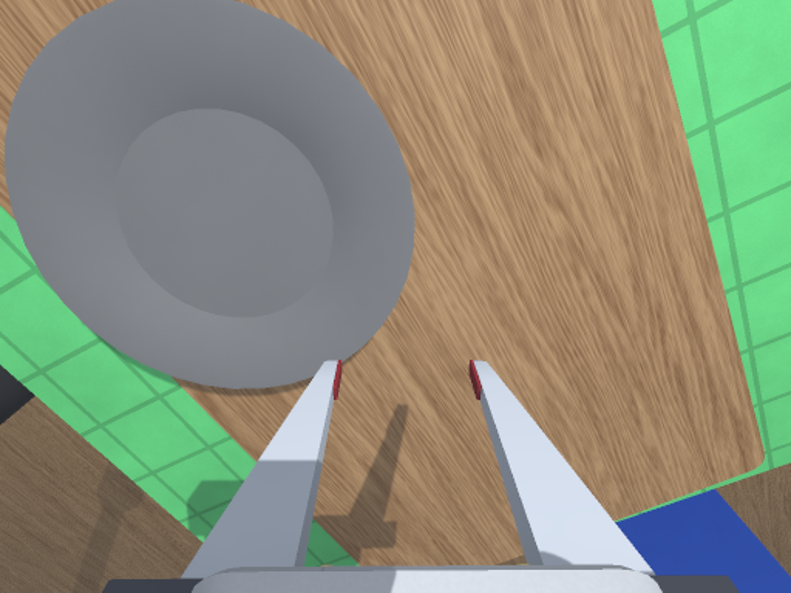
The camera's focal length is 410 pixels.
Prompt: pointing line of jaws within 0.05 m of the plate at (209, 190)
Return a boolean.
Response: false

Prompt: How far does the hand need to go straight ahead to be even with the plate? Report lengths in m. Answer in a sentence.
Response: The forward offset of the plate from the gripper's fingertips along the gripper's axis is 0.058 m.

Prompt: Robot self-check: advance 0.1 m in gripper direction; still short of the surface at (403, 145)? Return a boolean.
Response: false

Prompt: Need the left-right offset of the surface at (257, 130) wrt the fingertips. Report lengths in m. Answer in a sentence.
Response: Taken left-right from the claw, the surface at (257, 130) is located 0.063 m to the left.

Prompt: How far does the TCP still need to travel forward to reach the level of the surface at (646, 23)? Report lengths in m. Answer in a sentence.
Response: Projected onto the approach axis, the distance from the fingertips to the surface at (646, 23) comes to 0.064 m.

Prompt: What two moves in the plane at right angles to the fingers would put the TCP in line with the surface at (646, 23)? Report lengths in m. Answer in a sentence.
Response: The horizontal and vertical correction to target the surface at (646, 23) is 0.099 m to the right and 0.122 m up.

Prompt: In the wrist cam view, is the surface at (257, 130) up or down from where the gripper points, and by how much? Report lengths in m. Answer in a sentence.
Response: The gripper-frame vertical offset from the gripper line to the surface at (257, 130) comes out to 0.082 m up.

